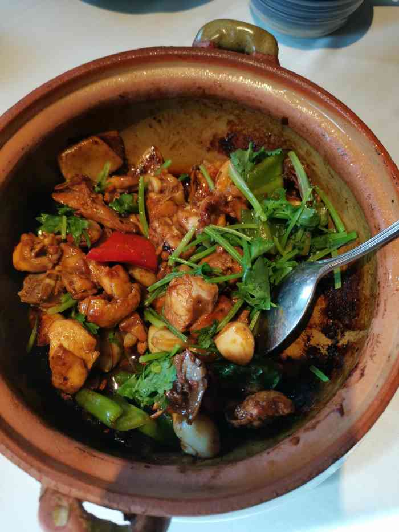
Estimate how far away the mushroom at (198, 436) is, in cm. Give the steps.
Endpoints: (174, 433), (218, 434)
Actual size ≈ 2.9 cm
Size in the image = √((218 − 174)² + (434 − 433)²) = 44 px
Focal length ≈ 400 px
Depth = focal length × actual size ÷ size in the image = 400 × 2.9 ÷ 44 = 26.4 cm
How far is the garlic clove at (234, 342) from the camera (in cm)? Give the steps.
Endpoints: (236, 321), (236, 363)
Actual size ≈ 2.6 cm
Size in the image = 363 − 321 = 42 px
Depth = focal length × actual size ÷ size in the image = 400 × 2.6 ÷ 42 = 24.8 cm
